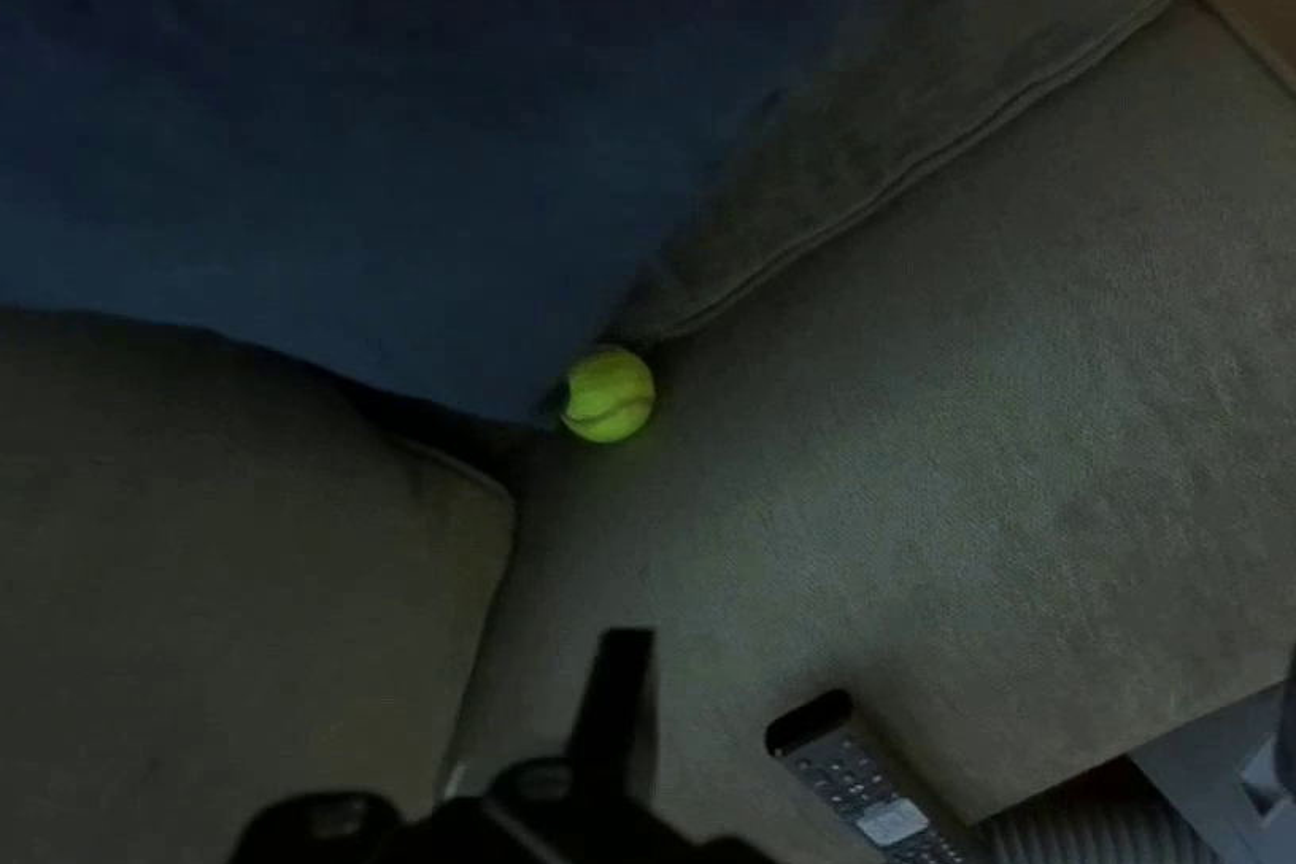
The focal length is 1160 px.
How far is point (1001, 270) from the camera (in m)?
0.638
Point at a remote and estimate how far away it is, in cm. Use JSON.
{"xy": [879, 799], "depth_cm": 62.2}
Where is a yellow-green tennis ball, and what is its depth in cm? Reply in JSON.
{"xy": [609, 394], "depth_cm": 70.9}
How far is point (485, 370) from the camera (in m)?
0.540
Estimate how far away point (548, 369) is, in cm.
56.1
